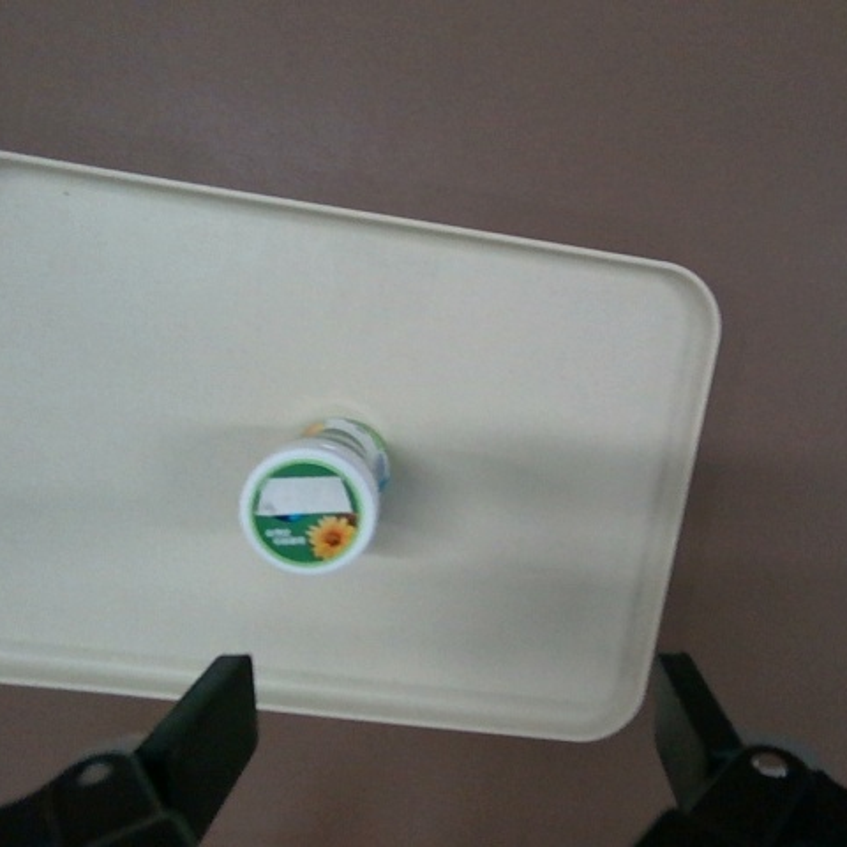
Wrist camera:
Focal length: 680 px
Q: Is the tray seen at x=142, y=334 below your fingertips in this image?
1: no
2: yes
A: 1
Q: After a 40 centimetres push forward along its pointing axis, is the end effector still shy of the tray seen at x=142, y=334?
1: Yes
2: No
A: 2
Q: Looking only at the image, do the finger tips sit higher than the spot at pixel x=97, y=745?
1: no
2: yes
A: 2
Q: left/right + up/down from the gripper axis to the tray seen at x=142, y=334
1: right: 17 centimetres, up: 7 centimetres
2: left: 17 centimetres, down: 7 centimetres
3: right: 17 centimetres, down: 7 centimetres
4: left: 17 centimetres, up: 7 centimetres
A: 4
